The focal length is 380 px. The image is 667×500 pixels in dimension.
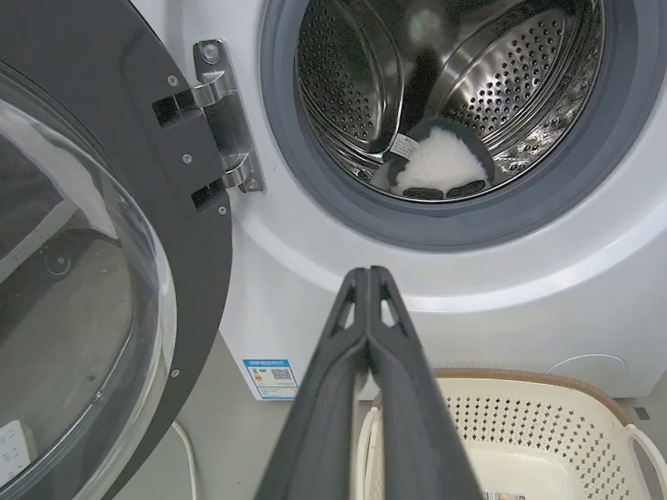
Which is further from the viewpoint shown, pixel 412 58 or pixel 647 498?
pixel 412 58

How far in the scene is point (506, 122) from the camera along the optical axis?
0.657 metres

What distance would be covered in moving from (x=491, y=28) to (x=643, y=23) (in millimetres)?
373

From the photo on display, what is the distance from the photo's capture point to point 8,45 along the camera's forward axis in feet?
0.688

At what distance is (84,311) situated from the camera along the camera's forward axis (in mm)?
301

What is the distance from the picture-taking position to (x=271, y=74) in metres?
0.331

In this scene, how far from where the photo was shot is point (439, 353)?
0.498 meters

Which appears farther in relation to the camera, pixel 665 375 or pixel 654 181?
pixel 665 375

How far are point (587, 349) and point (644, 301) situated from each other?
0.098 m

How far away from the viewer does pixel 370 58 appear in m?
0.645

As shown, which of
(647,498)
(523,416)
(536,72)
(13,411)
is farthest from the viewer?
(536,72)

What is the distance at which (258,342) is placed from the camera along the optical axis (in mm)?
536

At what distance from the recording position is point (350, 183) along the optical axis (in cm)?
45.7

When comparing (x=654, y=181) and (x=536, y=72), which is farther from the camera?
(x=536, y=72)

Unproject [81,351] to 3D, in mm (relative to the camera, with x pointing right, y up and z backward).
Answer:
(-197, -79, -309)

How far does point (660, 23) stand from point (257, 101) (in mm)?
332

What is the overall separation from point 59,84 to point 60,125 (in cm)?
2.4

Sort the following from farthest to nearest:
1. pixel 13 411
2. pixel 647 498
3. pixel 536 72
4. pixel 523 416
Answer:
pixel 536 72 > pixel 523 416 > pixel 647 498 > pixel 13 411

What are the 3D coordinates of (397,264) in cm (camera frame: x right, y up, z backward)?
(7.4, -1.7, -44.2)

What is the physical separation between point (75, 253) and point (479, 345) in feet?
1.433

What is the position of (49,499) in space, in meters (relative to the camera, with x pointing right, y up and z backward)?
(-0.184, -0.162, -0.251)

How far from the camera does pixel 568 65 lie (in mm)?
587

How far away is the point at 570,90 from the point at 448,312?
17.28 inches
